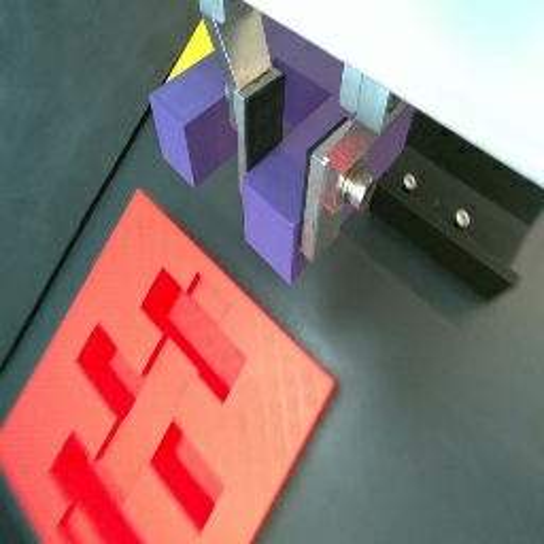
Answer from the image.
Operator: What's nearer the camera in this picture, the spot at pixel (x=234, y=105) or the spot at pixel (x=100, y=515)?
Robot: the spot at pixel (x=234, y=105)
Operator: Along the viewing direction, how far away is the spot at pixel (x=30, y=460)? (Unit: centimetres) Roughly is fine.
Robot: 30 cm
Operator: Say which is nearer to the lens: the spot at pixel (x=30, y=281) or the spot at pixel (x=260, y=287).
Robot: the spot at pixel (x=260, y=287)
Operator: Find the depth of the spot at pixel (x=428, y=436). (Unit: centimetres) Roughly is fine.
Robot: 27 cm
